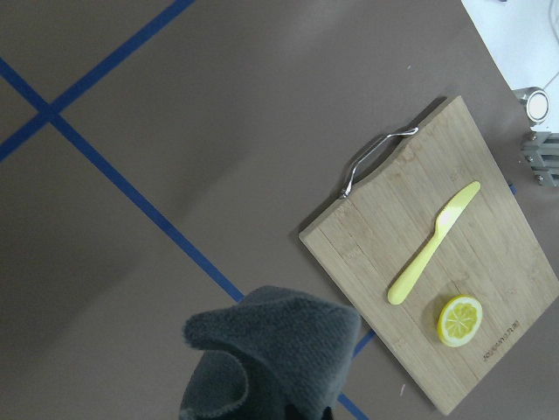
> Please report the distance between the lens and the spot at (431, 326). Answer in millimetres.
492 mm
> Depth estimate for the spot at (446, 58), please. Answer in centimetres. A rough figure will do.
45 cm
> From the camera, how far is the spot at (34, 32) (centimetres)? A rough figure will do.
32 cm
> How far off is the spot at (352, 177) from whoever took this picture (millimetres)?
432 mm
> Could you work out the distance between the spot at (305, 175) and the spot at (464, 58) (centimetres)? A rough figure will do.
23 cm
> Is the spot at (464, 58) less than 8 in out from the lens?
No
